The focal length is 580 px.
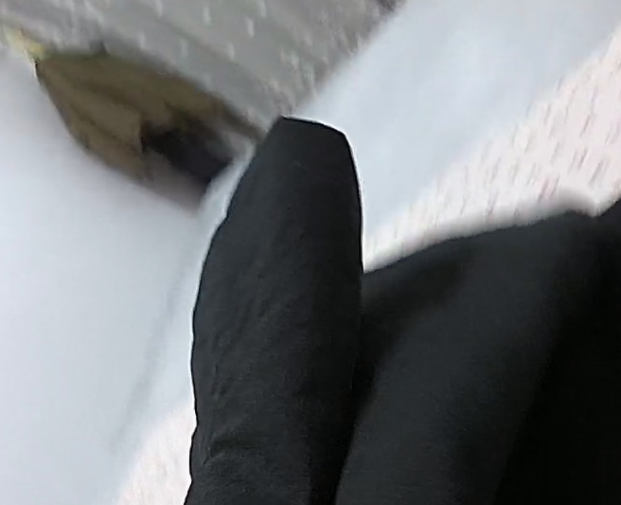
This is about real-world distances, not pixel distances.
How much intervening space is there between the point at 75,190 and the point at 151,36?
685 millimetres

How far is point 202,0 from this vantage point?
6.697ft

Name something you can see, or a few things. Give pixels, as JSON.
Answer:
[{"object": "black garment", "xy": [296, 372]}]

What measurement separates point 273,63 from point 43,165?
947mm

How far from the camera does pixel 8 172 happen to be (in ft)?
6.226

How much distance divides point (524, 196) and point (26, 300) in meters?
1.670

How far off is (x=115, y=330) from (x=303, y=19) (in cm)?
130.3

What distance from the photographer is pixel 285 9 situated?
2042mm

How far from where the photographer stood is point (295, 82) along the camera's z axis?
88.73 inches

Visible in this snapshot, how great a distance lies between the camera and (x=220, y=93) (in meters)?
2.302

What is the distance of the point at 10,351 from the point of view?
1.572m

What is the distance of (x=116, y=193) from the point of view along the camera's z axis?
7.121 feet

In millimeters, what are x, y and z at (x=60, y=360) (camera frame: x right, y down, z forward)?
(-772, 313, 1666)

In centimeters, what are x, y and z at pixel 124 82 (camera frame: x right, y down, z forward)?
(-68.7, -66.9, 209.7)

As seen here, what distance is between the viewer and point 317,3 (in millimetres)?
2016
